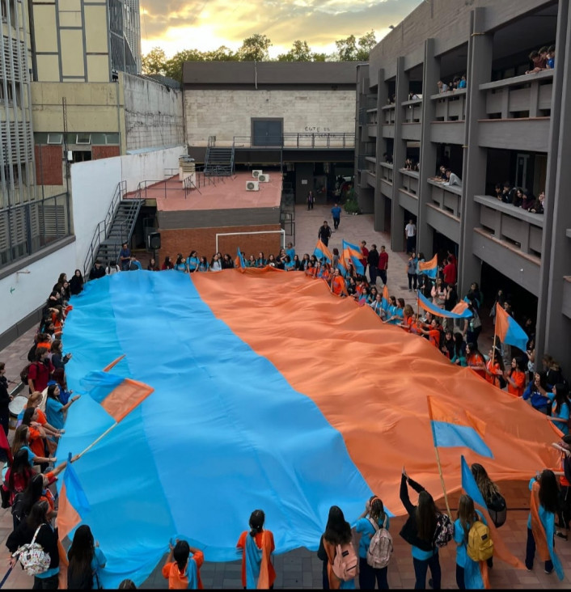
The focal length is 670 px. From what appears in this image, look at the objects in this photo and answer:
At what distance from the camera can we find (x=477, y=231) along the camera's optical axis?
18141 millimetres

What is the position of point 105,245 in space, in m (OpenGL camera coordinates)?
(-6.88, 1.93, -25.75)

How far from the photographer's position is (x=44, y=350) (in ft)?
39.5

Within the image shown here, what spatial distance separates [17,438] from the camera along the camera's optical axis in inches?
333

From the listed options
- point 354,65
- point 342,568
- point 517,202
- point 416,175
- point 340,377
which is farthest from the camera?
point 354,65

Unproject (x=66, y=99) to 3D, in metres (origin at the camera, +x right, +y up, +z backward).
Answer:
(-10.53, 9.44, -32.41)

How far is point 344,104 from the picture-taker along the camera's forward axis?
48906 millimetres

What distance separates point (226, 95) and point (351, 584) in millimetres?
45435

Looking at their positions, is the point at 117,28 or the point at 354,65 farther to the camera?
the point at 354,65

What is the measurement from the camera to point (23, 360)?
15992 mm

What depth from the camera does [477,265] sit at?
18.9 meters

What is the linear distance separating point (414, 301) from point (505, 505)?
45.6ft

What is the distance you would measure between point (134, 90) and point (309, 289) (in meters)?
21.9

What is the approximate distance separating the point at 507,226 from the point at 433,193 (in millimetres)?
7648

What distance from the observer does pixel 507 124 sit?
52.0 ft

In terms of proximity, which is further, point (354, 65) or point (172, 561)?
point (354, 65)

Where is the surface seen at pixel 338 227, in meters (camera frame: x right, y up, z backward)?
(2.91, 3.76, -37.03)

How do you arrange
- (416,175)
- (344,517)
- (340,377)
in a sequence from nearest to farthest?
(344,517) → (340,377) → (416,175)

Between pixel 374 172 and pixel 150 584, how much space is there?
32403 millimetres

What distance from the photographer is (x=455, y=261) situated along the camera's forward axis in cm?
2059

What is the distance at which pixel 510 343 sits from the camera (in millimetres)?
12109

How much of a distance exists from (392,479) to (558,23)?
30.1ft

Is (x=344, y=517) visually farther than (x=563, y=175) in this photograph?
No
